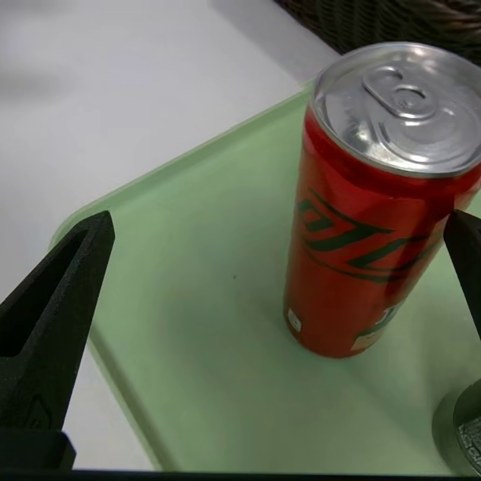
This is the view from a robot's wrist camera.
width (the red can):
52 millimeters
